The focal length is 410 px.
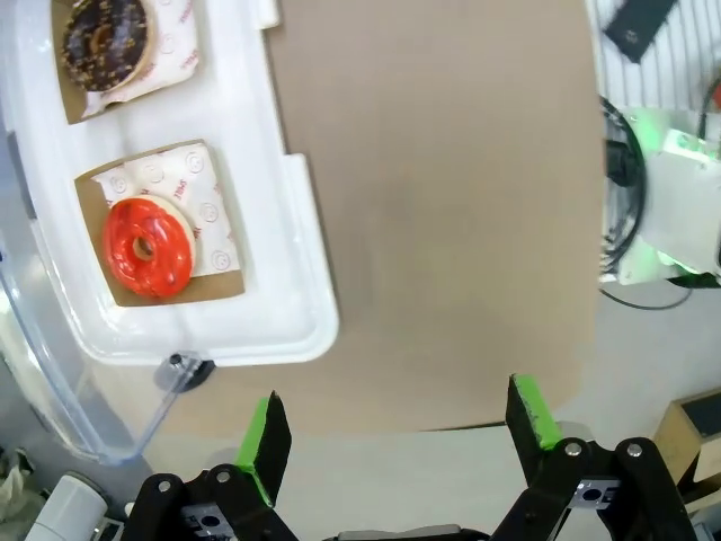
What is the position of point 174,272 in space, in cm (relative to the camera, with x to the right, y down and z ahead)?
(-15.7, -0.3, 32.3)

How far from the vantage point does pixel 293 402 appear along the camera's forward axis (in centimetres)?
41.6

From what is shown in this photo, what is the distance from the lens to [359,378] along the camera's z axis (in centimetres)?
39.7

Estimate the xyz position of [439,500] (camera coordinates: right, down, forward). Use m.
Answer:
(0.386, 1.079, 1.725)

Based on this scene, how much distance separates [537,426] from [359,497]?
1.932 m

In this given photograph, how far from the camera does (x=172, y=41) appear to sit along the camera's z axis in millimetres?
267

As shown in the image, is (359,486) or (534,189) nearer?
(534,189)

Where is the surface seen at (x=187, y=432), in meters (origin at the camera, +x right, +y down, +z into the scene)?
(-0.212, 0.194, 0.449)

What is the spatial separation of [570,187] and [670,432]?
197.8 centimetres

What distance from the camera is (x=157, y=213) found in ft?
1.000

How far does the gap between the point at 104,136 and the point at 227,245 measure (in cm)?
15.8

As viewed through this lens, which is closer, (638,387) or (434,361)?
(434,361)

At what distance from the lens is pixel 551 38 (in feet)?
0.856

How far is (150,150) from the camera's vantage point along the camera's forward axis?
12.03 inches

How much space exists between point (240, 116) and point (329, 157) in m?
0.078

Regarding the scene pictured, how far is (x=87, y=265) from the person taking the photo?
35.8 centimetres

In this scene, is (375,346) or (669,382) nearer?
(375,346)

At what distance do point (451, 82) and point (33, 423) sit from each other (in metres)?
2.895

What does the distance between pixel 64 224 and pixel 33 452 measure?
297.0cm

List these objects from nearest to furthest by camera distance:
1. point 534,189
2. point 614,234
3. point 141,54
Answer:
point 141,54 < point 534,189 < point 614,234

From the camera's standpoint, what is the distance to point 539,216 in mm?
322

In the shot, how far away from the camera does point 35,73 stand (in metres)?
0.277

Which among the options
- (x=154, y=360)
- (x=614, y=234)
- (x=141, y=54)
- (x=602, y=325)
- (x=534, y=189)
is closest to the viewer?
(x=141, y=54)
